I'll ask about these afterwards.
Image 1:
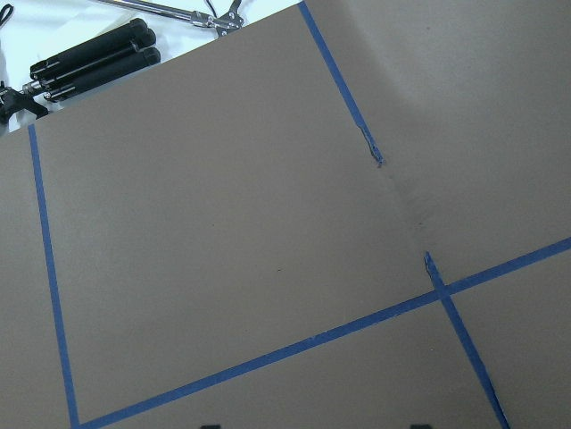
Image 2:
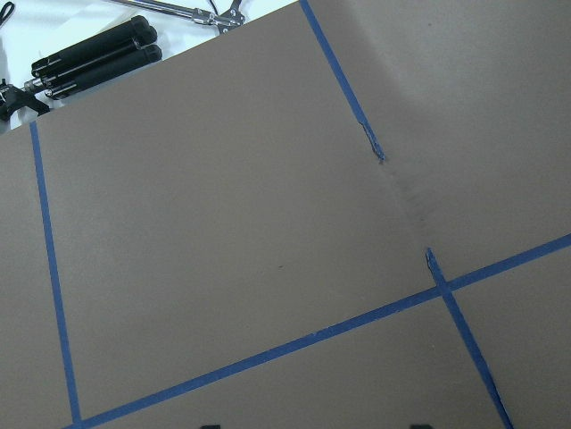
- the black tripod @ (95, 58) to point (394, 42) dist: 46.6 cm
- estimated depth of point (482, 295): 39.6 cm
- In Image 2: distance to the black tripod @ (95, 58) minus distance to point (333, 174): 19.8 cm
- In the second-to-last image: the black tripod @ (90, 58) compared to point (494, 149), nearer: point (494, 149)
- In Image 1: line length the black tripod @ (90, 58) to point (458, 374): 67.3 cm
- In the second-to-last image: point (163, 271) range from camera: 46.9 cm
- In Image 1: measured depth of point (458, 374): 38.2 cm
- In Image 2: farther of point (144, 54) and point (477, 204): point (144, 54)
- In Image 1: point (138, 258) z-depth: 48.1 cm
